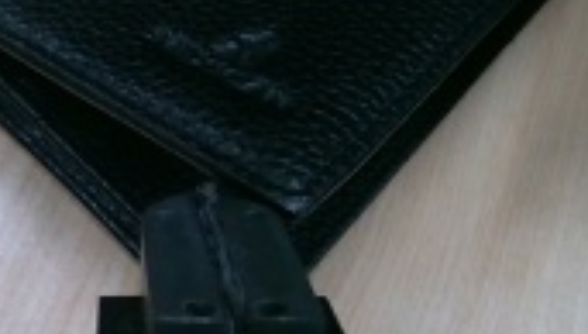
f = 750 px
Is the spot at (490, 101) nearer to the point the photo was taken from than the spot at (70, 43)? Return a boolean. False
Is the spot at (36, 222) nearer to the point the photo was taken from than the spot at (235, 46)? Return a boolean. False
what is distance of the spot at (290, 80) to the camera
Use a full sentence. Measured from the camera, the spot at (290, 80) is 10.9 centimeters away.
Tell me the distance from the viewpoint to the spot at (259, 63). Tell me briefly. The depth of the spot at (259, 63) is 11.1 centimeters.
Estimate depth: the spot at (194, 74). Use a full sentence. In this image, the depth of the spot at (194, 74) is roughly 10.6 centimeters.
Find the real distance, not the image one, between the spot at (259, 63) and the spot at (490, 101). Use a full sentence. The actual distance between the spot at (259, 63) and the spot at (490, 101) is close to 9.2 centimeters.
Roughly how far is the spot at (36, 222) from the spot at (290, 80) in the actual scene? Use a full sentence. As the crow flies, the spot at (36, 222) to the spot at (290, 80) is 5.9 centimeters.
